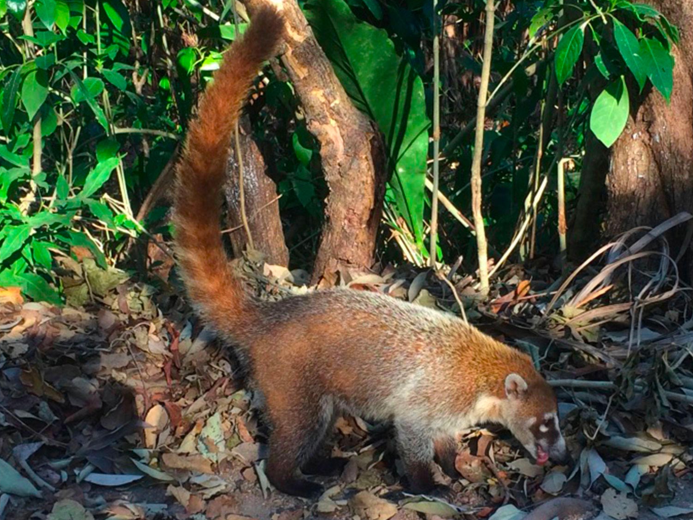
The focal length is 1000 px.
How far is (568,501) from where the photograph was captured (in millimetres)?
3264

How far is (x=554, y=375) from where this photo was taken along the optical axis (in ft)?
12.9

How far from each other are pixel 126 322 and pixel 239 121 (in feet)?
3.36

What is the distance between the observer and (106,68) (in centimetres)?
469

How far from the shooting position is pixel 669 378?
3.63 metres

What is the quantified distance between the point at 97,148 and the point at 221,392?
124cm

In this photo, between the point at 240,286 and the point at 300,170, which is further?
the point at 300,170

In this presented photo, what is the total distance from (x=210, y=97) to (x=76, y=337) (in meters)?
1.23

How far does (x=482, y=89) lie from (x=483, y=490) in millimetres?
1578

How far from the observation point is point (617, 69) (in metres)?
3.82

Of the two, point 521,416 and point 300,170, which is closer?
point 521,416

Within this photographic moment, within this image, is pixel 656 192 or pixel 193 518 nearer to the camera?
pixel 193 518

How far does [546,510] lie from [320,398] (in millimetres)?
894

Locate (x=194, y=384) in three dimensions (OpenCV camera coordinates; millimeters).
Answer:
(-597, 488, 3993)

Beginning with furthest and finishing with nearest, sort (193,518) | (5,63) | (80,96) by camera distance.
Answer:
(5,63) > (80,96) > (193,518)

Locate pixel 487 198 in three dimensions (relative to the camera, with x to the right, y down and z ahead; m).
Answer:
(0.79, -0.34, 5.62)

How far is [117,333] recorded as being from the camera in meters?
4.15

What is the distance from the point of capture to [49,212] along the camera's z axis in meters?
4.09

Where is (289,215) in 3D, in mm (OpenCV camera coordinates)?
(-313, -243, 5571)

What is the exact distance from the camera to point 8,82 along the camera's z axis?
3.99 metres

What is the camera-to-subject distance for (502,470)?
144 inches

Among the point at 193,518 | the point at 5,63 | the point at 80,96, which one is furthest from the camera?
the point at 5,63

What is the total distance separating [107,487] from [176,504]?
278mm
